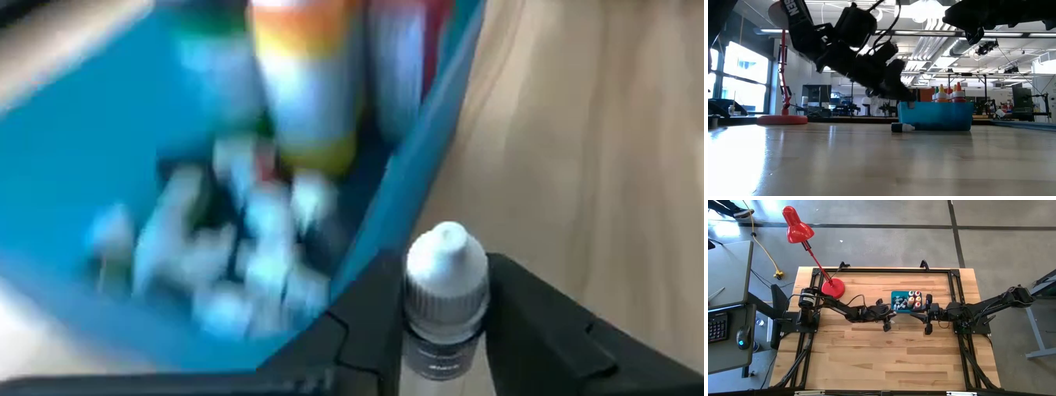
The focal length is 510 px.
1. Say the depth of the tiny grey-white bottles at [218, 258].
Roughly 18.5cm.
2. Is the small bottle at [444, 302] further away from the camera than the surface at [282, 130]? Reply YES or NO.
NO.
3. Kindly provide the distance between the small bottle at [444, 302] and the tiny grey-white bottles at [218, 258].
Roughly 11.7cm.
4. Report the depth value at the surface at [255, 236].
Roughly 19.0cm.
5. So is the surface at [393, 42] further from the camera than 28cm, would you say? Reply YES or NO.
NO.
